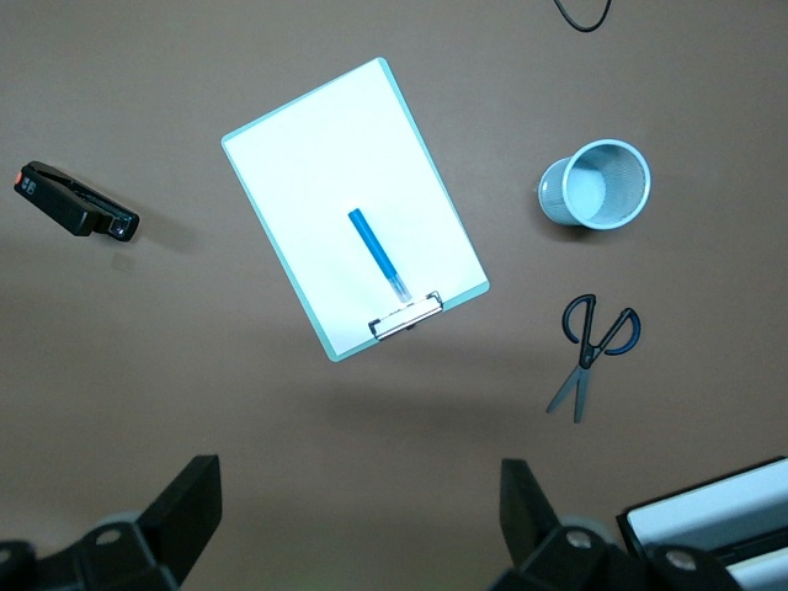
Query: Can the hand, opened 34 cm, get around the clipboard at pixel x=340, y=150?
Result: Yep.
